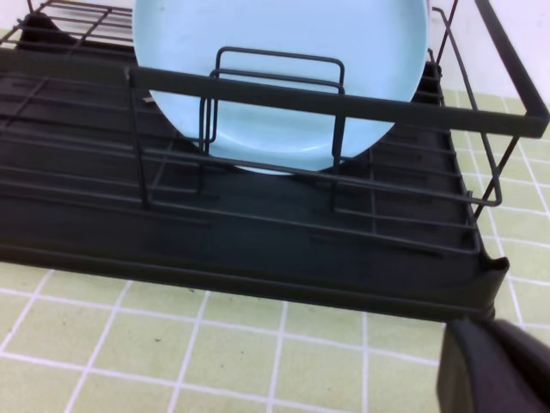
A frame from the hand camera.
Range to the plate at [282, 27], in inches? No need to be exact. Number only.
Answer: 14
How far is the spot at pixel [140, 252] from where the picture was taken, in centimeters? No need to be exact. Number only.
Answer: 32
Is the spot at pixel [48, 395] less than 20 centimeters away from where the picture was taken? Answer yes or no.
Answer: No
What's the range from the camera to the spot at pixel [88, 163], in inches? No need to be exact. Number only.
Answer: 15
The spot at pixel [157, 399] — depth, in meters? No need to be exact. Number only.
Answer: 0.26
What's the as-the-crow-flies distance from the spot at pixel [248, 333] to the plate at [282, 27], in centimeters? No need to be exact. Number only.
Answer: 21
